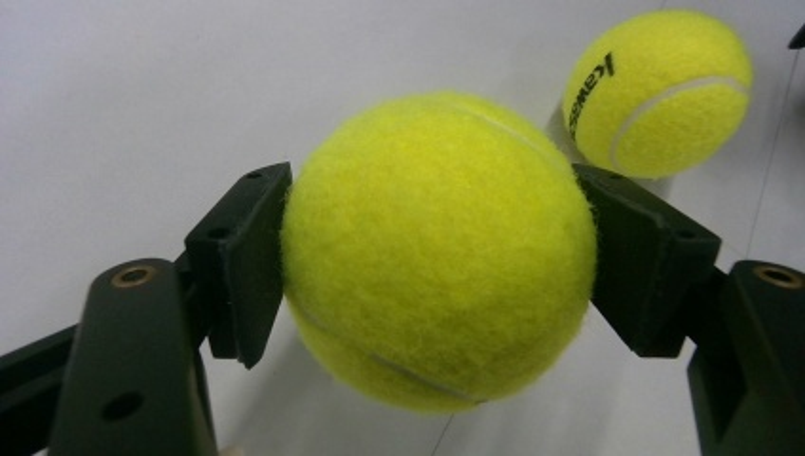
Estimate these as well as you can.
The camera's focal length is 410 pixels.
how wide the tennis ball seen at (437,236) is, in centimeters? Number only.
6.8
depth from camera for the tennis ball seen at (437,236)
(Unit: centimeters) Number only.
7.6
